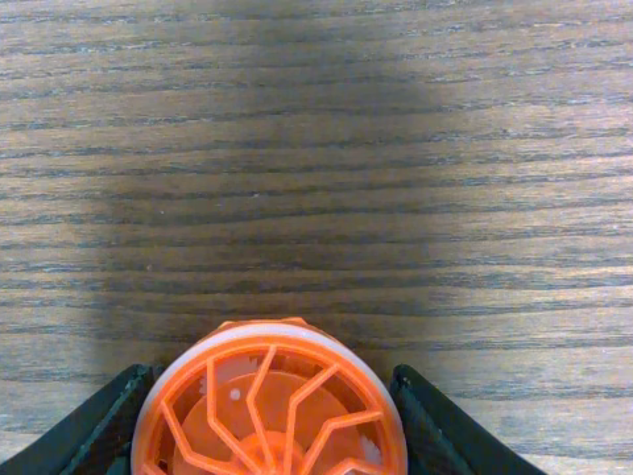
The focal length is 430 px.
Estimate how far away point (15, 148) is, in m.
0.105
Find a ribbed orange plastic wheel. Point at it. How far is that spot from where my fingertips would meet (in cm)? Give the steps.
Where the fingertips would meet: at (259, 390), depth ≈ 9.5 cm
Ribbed orange plastic wheel: at (269, 403), depth ≈ 7.6 cm
Forward = object depth - fingertip depth = 7.6 - 9.5 = -1.9 cm
Right of the fingertips ≈ 0.2 cm
Down from the fingertips ≈ -0.4 cm
Distance = √(forward² + right² + down²) = √((-1.9)² + 0.2² + (-0.4)²) = 2.0 cm
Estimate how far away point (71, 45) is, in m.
0.105
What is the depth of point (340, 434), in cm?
7.6
